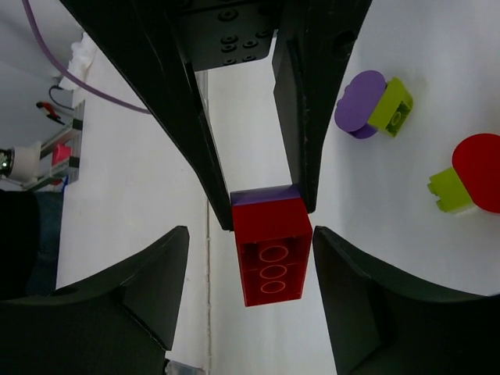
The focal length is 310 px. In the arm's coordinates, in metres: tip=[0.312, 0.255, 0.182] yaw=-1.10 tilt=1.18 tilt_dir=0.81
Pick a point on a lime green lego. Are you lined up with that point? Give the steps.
Lime green lego: pixel (394, 105)
Going straight down, the gripper lands at: (380, 244)
Gap right in the picture ≈ 0.034 m
Gap up in the picture ≈ 0.123 m
Picture right, in the arm's axes = (cos(yaw), sin(yaw)) = (cos(-1.10), sin(-1.10)) = (0.454, -0.891)
Picture up, in the arm's axes = (-sin(yaw), cos(yaw)) = (0.891, 0.454)
Move = gap right * picture right + gap up * picture up = 0.034 * (0.454, -0.891) + 0.123 * (0.891, 0.454) = (0.125, 0.026) m
New position = tip + move = (0.312, 0.255) + (0.125, 0.026) = (0.437, 0.281) m
Distance to move = sqrt(0.125^2 + 0.026^2) = 0.128 m
Lined up (within 0.02 m)? 0.128 >= 0.02, so no
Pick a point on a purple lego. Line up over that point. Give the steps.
Purple lego: pixel (365, 90)
Going straight down, the gripper lands at: (380, 244)
Gap right in the picture ≈ 0.010 m, ignoring height (the point only appears left of the landing spot because of the viewpoint)
Gap up in the picture ≈ 0.147 m
Picture right, in the arm's axes = (cos(yaw), sin(yaw)) = (cos(-1.10), sin(-1.10)) = (0.454, -0.891)
Picture up, in the arm's axes = (-sin(yaw), cos(yaw)) = (0.891, 0.454)
Move = gap right * picture right + gap up * picture up = 0.010 * (0.454, -0.891) + 0.147 * (0.891, 0.454) = (0.136, 0.058) m
New position = tip + move = (0.312, 0.255) + (0.136, 0.058) = (0.448, 0.313) m
Distance to move = sqrt(0.136^2 + 0.058^2) = 0.148 m
Lined up before moving (within 0.02 m)? 0.148 >= 0.02, so no
